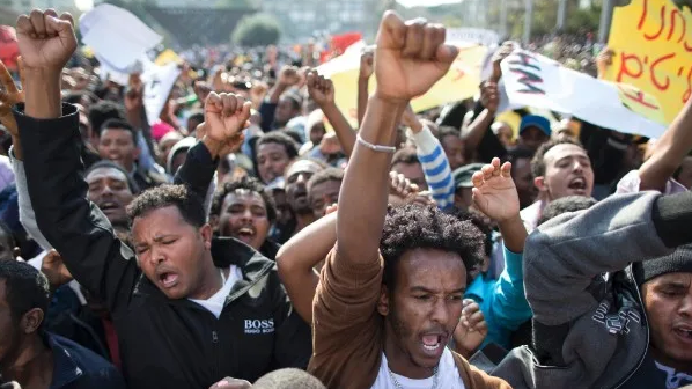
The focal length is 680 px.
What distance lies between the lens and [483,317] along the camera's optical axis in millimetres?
2343

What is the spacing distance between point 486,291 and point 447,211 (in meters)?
0.79

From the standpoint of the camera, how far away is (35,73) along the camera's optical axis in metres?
2.10

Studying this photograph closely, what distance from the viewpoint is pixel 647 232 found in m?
1.43

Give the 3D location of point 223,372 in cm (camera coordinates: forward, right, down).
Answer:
(226, -41, 59)

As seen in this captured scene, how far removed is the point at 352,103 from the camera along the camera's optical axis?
540 cm

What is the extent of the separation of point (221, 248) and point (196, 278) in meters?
0.29

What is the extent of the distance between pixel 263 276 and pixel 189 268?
0.26m

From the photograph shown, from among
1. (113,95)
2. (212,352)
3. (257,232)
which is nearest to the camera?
(212,352)

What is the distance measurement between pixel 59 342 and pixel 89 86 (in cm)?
863

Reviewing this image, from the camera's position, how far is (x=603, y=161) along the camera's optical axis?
15.5 ft

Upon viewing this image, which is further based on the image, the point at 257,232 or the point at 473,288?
the point at 257,232

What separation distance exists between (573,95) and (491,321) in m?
2.28

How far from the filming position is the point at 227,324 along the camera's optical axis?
2295 mm

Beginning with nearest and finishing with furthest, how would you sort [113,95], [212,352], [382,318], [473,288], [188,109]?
[382,318] < [212,352] < [473,288] < [113,95] < [188,109]

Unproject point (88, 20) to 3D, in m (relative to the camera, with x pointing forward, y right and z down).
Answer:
(7.43, -2.83, -1.91)

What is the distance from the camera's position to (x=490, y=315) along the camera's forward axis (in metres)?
2.64

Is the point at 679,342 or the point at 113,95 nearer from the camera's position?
the point at 679,342

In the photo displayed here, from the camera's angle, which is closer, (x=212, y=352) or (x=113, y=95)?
(x=212, y=352)

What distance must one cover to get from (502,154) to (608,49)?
42.9 inches

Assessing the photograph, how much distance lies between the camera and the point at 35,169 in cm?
212

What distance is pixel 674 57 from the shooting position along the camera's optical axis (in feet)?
15.6

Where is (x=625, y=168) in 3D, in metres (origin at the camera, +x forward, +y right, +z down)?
(4.68, 1.92, -0.18)
